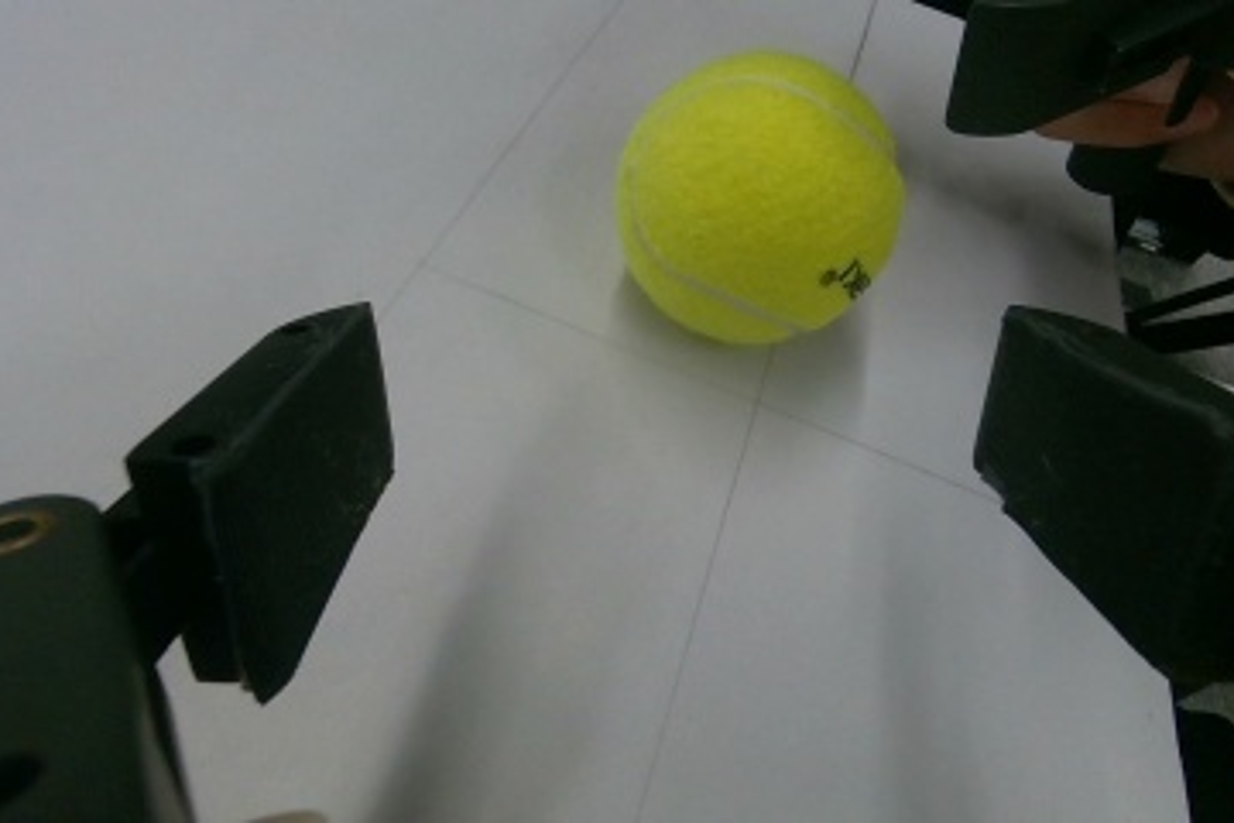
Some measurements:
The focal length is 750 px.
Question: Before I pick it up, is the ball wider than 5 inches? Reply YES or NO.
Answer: NO

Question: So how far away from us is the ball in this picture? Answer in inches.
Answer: Estimated at 5.8 inches.

